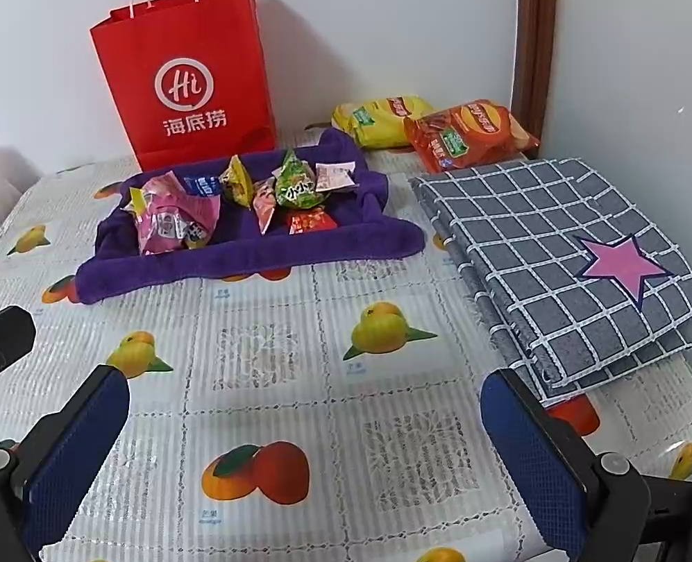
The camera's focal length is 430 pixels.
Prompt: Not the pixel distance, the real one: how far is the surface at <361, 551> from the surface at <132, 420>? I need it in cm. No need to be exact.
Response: ~22 cm

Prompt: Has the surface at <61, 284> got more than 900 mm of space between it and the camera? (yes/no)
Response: No

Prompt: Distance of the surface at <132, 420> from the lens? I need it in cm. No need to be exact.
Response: ~33 cm

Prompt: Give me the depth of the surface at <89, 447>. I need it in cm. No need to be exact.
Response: ~8 cm

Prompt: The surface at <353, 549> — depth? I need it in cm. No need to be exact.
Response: ~26 cm

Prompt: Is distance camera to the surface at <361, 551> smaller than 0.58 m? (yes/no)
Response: Yes

